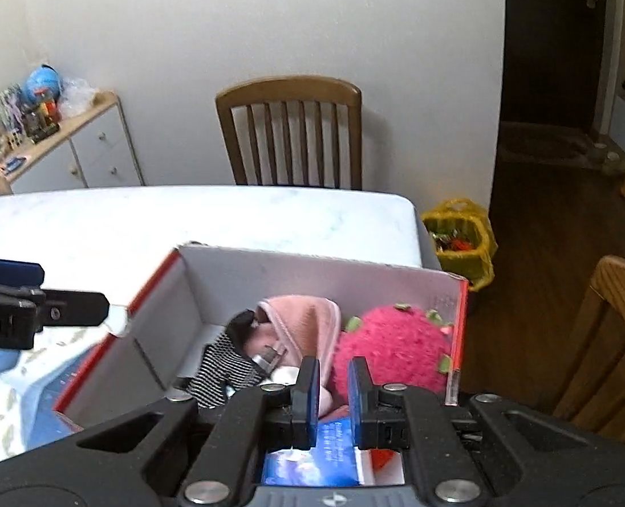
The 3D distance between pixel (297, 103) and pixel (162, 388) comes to 1.03 m.
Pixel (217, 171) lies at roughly 1.49 m from the camera.
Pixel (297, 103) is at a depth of 1.24 m.
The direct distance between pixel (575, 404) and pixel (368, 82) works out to 1.03 m.
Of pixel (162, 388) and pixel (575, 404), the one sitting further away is pixel (575, 404).
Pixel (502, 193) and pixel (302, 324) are 1.92 m apart.
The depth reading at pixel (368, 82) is 1.21 m.
